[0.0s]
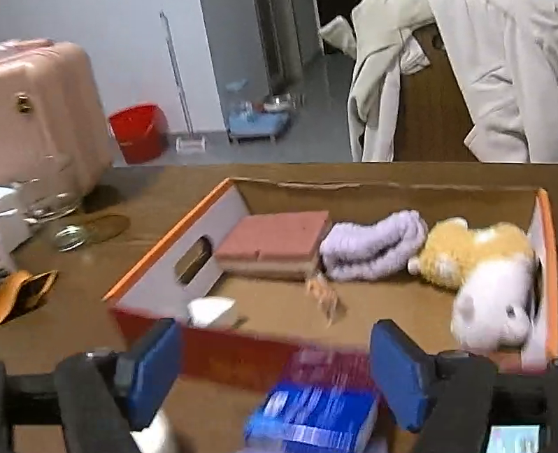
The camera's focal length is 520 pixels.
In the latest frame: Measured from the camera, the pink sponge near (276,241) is 497 mm away.
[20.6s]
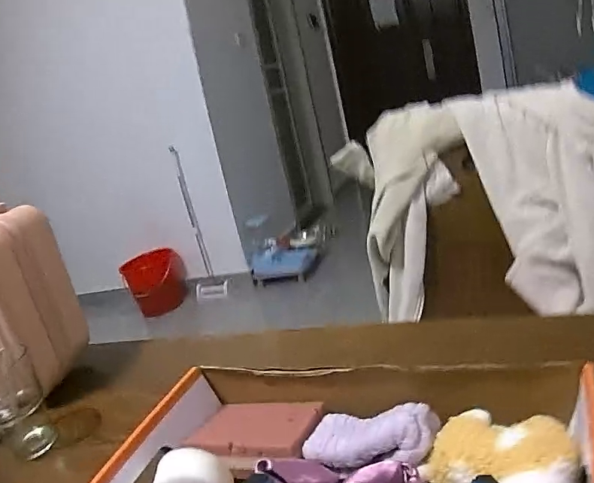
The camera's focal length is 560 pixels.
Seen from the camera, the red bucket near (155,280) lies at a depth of 2990 mm.
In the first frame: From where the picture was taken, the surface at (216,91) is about 2918 mm away.
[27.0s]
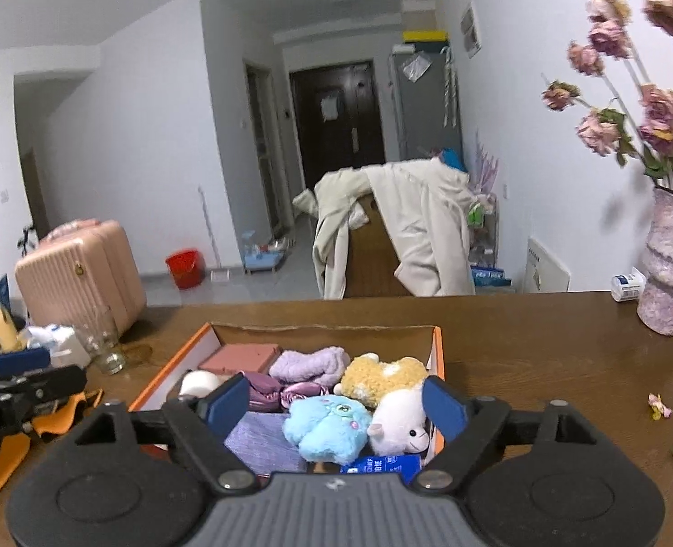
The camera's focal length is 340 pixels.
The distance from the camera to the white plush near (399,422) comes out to 294 mm.
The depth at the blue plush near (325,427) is 289 mm.
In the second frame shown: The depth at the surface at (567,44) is 2507 mm.
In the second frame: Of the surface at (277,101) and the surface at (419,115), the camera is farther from the surface at (277,101).
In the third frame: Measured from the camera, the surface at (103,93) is 2371 mm away.
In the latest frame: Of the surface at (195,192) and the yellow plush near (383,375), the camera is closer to the yellow plush near (383,375).
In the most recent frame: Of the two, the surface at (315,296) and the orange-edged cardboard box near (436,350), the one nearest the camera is the orange-edged cardboard box near (436,350).
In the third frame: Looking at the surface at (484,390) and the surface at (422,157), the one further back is the surface at (422,157).
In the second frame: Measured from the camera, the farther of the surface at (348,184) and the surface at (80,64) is the surface at (348,184).
